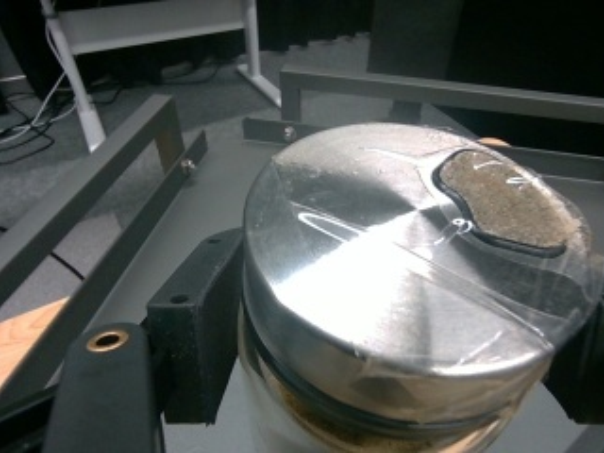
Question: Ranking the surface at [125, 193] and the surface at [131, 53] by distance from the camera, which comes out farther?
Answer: the surface at [131, 53]

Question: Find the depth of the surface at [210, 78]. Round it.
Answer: 2.3m

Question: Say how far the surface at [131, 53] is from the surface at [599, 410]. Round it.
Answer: 2.4m

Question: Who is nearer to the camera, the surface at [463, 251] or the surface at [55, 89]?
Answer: the surface at [463, 251]

